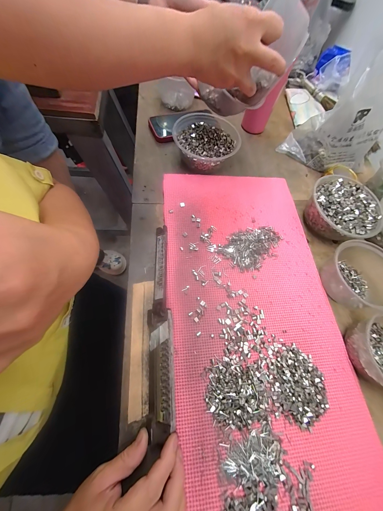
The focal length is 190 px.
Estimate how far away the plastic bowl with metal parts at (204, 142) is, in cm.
40.2
